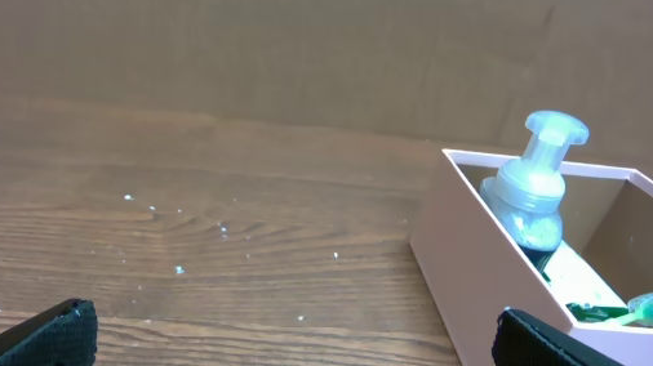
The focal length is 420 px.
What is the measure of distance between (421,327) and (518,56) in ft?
1.452

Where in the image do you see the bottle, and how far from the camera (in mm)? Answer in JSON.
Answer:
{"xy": [534, 188], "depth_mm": 284}

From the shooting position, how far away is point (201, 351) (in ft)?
0.888

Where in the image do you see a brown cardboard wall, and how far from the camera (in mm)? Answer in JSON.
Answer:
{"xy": [265, 21], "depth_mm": 536}

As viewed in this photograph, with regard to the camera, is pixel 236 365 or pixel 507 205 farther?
pixel 507 205

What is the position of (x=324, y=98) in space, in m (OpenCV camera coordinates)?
(-0.004, -0.122, 0.604)

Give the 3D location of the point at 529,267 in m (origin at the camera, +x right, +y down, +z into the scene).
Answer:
(0.112, 0.047, 0.242)

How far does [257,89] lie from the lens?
1.923ft

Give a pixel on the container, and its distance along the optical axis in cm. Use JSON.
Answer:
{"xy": [461, 264], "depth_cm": 31.3}

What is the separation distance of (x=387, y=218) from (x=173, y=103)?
34.9cm

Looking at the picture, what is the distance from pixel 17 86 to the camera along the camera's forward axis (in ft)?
1.797

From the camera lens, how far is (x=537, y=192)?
283 mm

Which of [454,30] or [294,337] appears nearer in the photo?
[294,337]

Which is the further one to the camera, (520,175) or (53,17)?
(53,17)

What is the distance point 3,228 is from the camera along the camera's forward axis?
1.075 feet

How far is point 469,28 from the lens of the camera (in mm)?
572

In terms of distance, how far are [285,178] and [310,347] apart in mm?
224

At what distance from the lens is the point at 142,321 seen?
28.1 centimetres

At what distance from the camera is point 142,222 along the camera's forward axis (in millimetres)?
368

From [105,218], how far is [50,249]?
0.054 meters
